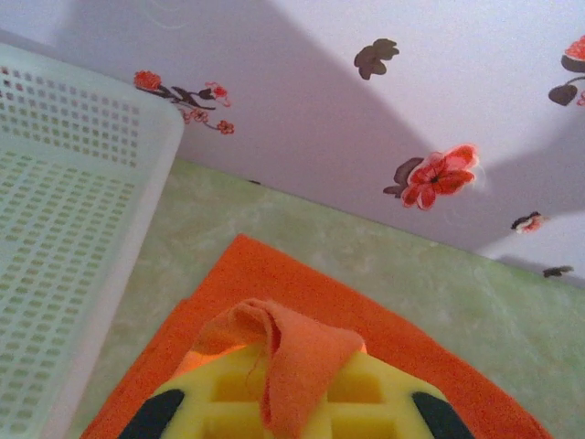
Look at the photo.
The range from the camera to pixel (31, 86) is 13.9 in.
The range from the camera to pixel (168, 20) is 12.7 in.
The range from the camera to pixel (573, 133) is 14.0 in.
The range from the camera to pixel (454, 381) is 15.8 in.
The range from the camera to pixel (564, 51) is 11.7 in.
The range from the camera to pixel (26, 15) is 13.3 in.
